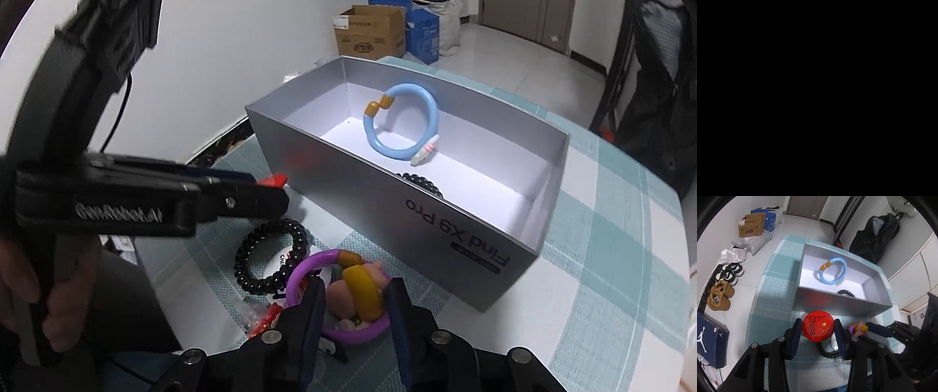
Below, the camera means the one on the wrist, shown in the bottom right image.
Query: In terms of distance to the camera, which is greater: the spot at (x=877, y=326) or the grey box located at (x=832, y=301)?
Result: The spot at (x=877, y=326) is further.
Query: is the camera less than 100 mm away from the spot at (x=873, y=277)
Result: nope
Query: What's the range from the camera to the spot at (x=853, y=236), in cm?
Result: I'd estimate 86.7 cm.
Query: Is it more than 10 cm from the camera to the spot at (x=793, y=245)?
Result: yep
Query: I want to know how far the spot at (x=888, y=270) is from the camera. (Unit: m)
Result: The depth is 0.419 m.
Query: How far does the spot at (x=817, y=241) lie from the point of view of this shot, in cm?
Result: About 27.6 cm from the camera.
